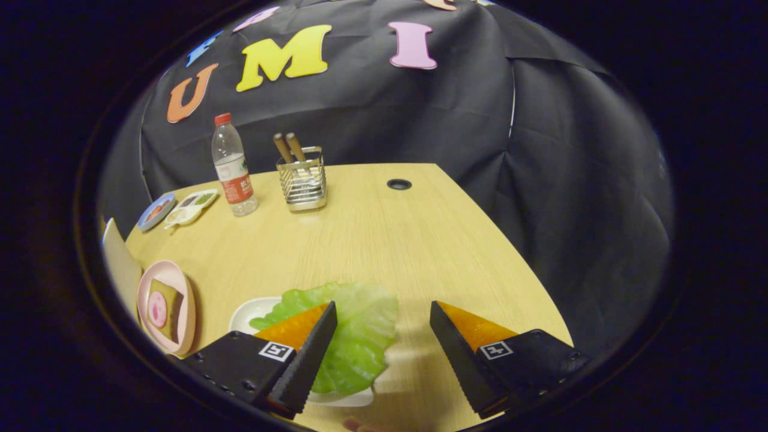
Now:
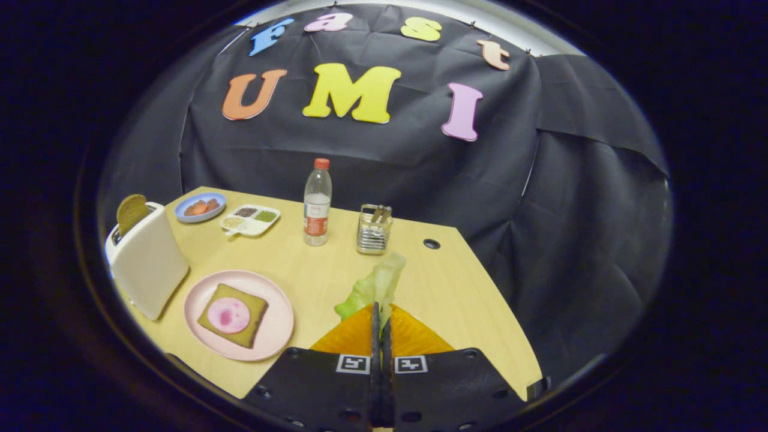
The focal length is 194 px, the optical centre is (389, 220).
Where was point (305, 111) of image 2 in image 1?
[238, 88]
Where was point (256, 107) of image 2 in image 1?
[194, 102]
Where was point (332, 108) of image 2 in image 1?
[264, 76]
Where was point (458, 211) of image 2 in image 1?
[438, 146]
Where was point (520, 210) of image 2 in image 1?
[514, 139]
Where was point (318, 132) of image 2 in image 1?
[255, 102]
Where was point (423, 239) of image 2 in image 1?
[386, 180]
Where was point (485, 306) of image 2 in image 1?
[491, 270]
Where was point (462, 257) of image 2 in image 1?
[444, 193]
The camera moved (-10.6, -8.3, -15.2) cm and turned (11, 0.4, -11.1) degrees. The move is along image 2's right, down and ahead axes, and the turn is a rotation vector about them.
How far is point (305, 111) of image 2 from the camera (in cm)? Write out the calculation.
Match in image 1: (238, 88)
Lens distortion: too large to triangulate
Depth ≈ 60.2 cm
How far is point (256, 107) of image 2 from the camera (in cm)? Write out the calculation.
Match in image 1: (194, 102)
Lens distortion: too large to triangulate
Depth ≈ 52.7 cm
